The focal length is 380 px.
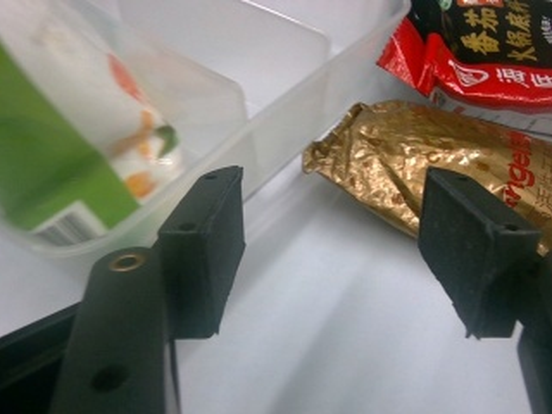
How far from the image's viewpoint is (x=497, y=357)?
14.1cm

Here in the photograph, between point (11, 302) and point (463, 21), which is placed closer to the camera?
point (11, 302)

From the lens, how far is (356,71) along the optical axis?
0.197 meters

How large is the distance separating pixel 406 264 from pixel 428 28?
151mm

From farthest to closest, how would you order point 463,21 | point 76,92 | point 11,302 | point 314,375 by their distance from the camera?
1. point 463,21
2. point 11,302
3. point 314,375
4. point 76,92

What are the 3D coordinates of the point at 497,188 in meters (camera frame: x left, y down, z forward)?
(-0.094, -0.008, 0.151)

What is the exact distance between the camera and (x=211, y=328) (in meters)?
0.083

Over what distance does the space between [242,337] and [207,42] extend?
157 mm

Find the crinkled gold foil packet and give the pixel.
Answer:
(504, 190)

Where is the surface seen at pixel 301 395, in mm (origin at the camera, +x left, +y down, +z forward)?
(-9, 69, 136)

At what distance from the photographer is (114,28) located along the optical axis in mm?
174

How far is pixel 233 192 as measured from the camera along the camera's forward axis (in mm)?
100

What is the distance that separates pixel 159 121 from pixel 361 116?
0.311 ft

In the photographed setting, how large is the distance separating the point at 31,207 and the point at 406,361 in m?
0.140

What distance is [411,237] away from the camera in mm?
176

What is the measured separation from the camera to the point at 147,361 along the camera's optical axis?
0.053 meters

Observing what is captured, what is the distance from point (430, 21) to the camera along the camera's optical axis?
226 millimetres
